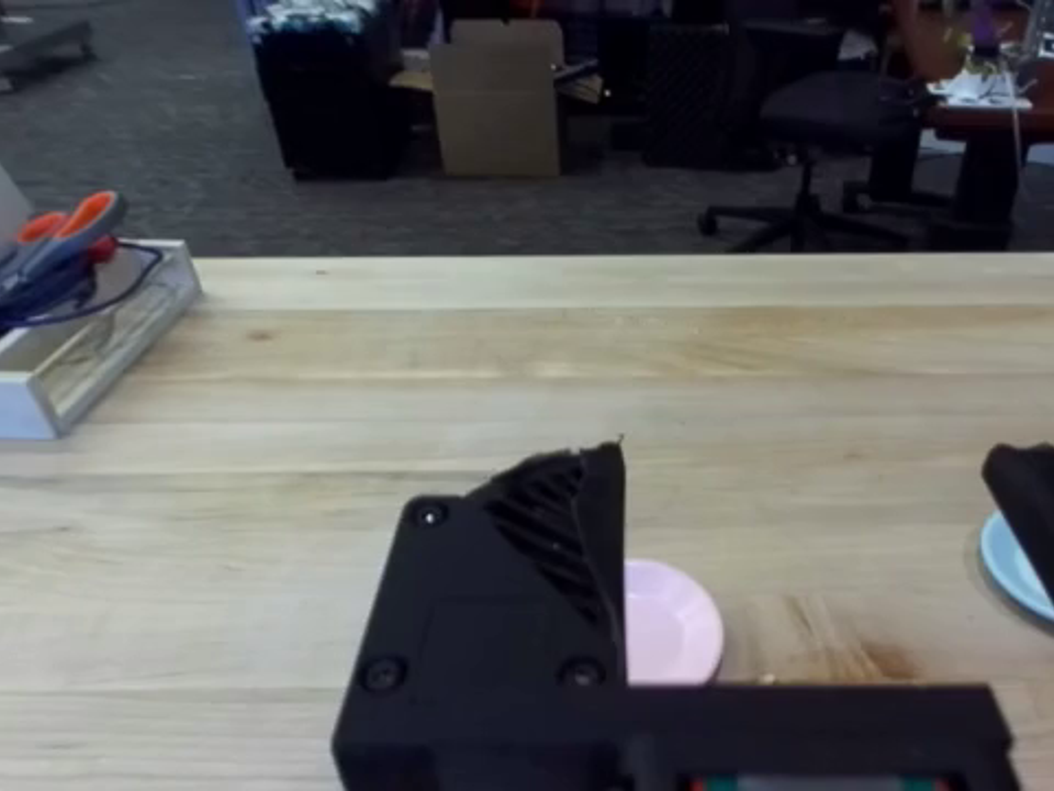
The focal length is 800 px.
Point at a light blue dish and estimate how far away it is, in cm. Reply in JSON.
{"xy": [995, 556], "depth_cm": 38.0}
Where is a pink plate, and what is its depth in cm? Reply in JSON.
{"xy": [673, 616], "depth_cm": 35.4}
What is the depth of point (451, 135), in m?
3.13
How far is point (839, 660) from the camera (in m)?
0.35
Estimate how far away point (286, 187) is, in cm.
319.3
